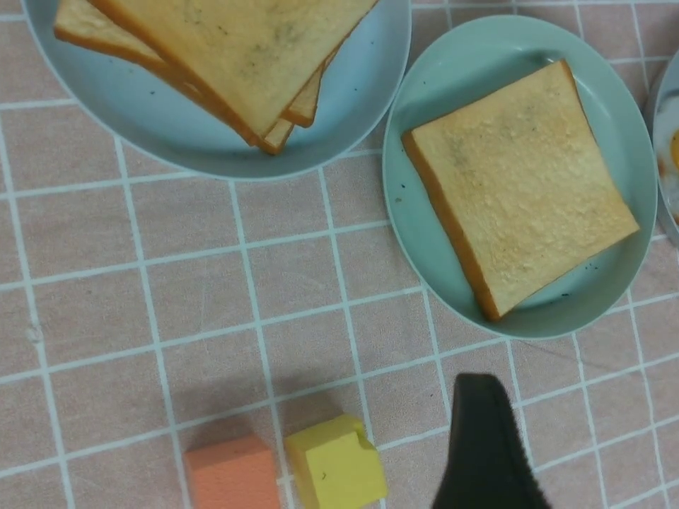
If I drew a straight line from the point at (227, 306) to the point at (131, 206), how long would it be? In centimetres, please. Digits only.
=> 7.0
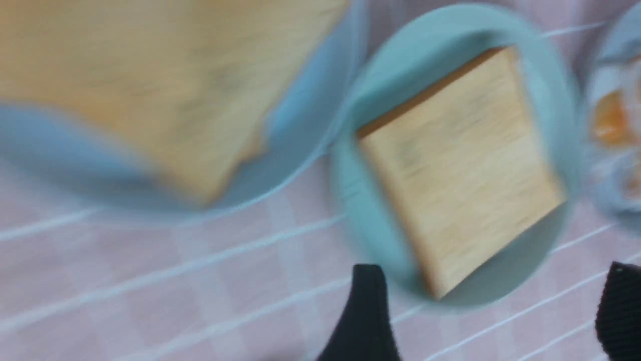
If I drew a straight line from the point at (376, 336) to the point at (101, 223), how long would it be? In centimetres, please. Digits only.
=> 18.3
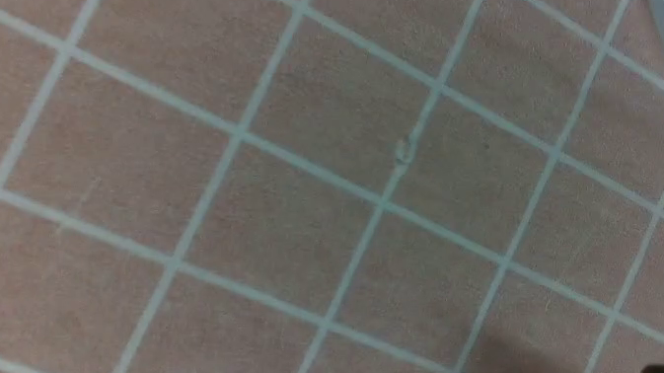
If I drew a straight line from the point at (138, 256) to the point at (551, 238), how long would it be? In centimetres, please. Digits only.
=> 13.8
